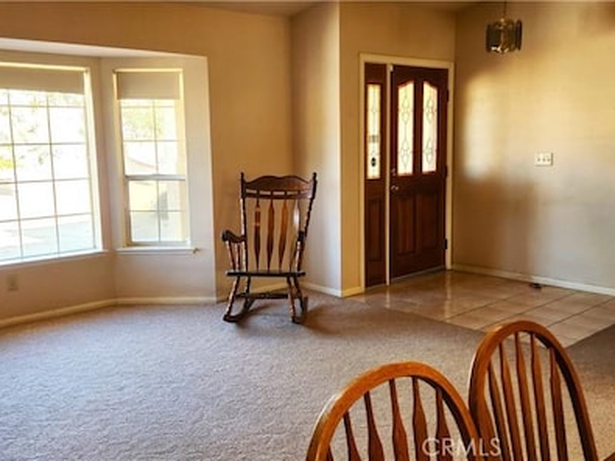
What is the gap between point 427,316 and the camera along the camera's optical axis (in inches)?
172

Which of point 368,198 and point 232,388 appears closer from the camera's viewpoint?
point 232,388

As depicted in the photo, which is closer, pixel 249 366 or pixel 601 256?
pixel 249 366

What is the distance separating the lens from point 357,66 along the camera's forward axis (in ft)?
15.7

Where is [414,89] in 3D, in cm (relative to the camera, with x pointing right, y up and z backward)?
(94, 124, -536)

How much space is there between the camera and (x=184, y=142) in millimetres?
4730

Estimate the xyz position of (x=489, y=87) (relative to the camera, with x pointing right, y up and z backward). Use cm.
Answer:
(163, 127, -545)

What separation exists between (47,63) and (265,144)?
5.62ft

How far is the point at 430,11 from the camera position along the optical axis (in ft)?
17.4

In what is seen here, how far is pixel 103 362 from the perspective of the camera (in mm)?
3557

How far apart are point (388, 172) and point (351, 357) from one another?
211cm

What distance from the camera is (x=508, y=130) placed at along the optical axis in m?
5.38

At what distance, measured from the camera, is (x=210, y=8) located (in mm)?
4557

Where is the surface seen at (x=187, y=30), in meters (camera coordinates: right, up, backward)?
(-0.88, 1.47, -4.48)

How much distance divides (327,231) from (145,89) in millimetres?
1799

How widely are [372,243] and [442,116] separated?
57.2 inches

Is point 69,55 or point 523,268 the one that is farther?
point 523,268

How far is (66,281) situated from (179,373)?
162cm

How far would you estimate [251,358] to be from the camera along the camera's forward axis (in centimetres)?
359

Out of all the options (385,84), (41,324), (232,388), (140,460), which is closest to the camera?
(140,460)

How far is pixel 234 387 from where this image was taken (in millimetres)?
3187

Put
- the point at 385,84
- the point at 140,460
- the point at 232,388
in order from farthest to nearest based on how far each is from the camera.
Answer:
1. the point at 385,84
2. the point at 232,388
3. the point at 140,460

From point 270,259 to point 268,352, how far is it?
1065 mm
